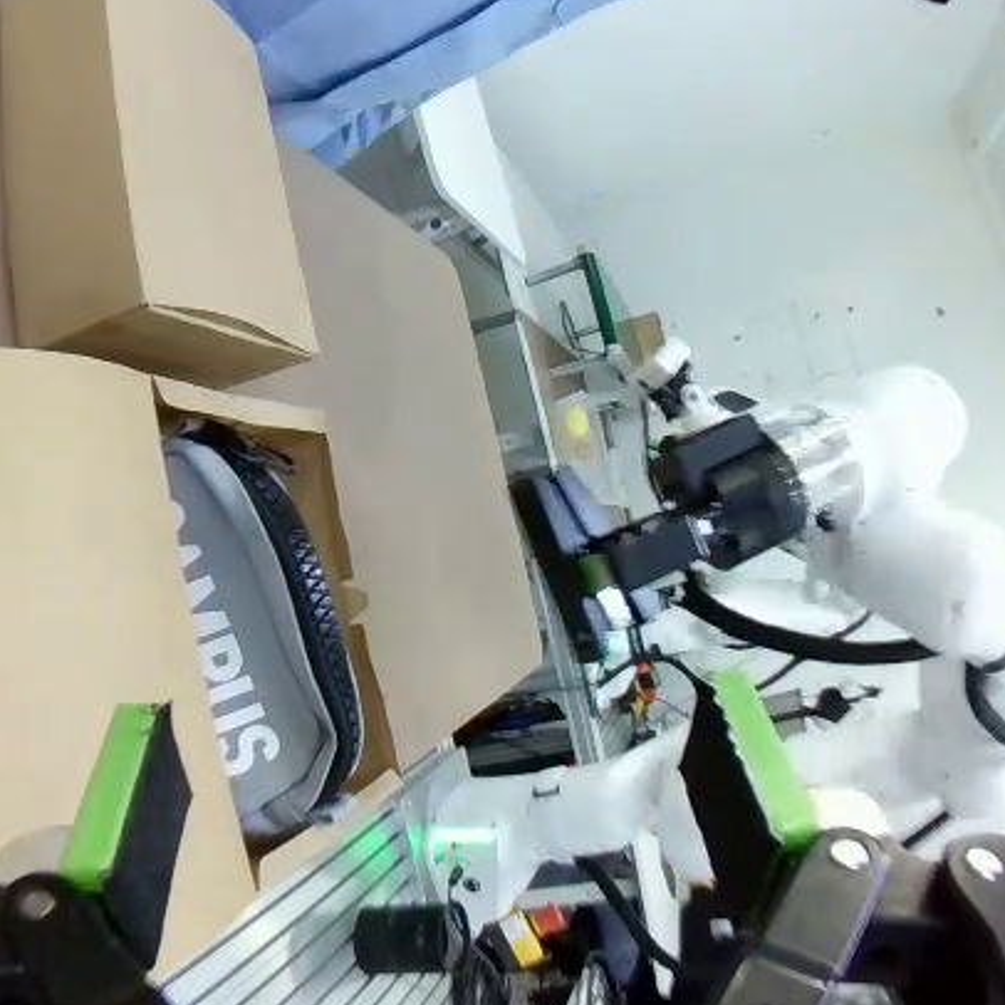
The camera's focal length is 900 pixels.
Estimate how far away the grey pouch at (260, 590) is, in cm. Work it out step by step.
Actual span ≈ 20.7 cm
Endpoints: (224, 427), (310, 816)
Span in pixels = √((310 - 224)² + (816 - 427)²) = 398 px
Depth = focal length · actual span / span in pixels = 900 · 20.7 / 398 = 46.8 cm
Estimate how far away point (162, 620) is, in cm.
36.5
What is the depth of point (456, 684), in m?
0.888
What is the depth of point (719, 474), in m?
0.532
